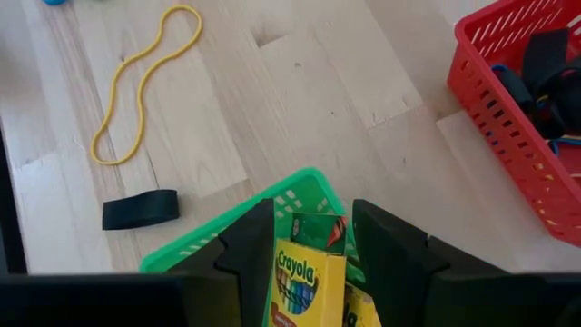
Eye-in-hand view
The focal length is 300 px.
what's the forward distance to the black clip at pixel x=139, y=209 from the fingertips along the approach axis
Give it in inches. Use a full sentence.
The axial distance from the jaws to the black clip at pixel x=139, y=209 is 3.3 inches.
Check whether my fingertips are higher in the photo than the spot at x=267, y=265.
Yes.
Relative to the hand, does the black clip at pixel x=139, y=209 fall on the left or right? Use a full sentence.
Horizontally, the black clip at pixel x=139, y=209 is offset from the gripper to the left.
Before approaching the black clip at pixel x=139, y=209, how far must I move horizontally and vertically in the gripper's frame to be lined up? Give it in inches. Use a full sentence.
To center the black clip at pixel x=139, y=209 on the tool axis, the gripper moves 4.5 inches to the left and 1.9 inches down.
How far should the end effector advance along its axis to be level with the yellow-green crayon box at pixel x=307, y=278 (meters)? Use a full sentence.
Projected onto the approach axis, the distance from the fingertips to the yellow-green crayon box at pixel x=307, y=278 comes to 0.022 meters.
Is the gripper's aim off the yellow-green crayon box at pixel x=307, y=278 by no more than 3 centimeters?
no
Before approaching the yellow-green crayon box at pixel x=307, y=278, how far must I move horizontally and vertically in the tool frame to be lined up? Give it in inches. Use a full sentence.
To line the gripper up with the yellow-green crayon box at pixel x=307, y=278 in its own frame, it should move 0.1 inches to the left and 2.0 inches down.
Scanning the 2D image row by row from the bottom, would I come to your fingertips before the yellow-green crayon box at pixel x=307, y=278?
No.
